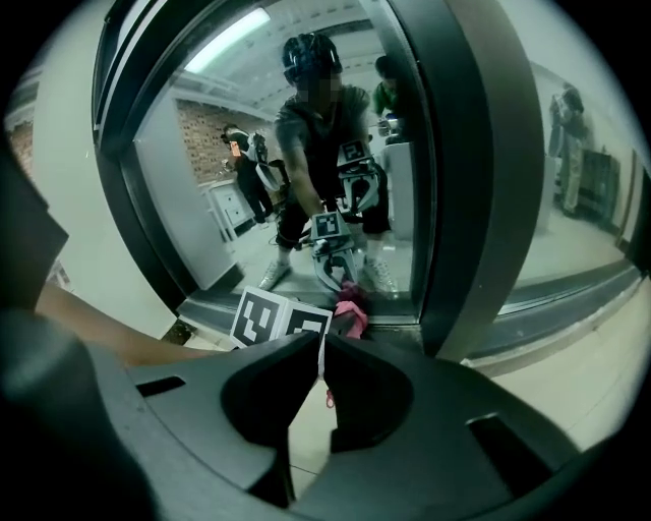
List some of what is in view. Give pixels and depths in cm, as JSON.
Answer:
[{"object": "cloth", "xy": [360, 321], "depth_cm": 28.4}]

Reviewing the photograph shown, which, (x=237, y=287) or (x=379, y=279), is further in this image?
(x=237, y=287)

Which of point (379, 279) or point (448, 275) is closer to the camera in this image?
point (448, 275)

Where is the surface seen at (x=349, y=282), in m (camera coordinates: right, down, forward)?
(0.065, 0.056, 0.345)

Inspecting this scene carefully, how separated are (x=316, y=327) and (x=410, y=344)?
22.4 cm

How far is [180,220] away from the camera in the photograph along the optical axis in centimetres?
56.4

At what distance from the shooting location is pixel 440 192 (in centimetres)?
15.7

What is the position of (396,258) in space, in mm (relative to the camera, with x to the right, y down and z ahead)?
(379, 6, 729)

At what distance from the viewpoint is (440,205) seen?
0.540 feet

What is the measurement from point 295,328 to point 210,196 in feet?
6.188

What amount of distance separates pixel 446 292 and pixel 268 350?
0.744ft

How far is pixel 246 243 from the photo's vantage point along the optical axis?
1548 mm

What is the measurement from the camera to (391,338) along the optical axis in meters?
0.274

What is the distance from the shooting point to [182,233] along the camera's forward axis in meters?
0.577

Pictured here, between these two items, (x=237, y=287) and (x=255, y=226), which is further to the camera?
(x=255, y=226)

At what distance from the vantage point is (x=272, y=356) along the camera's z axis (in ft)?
0.216

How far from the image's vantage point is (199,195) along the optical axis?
661 millimetres

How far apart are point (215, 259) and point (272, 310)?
32.31 inches
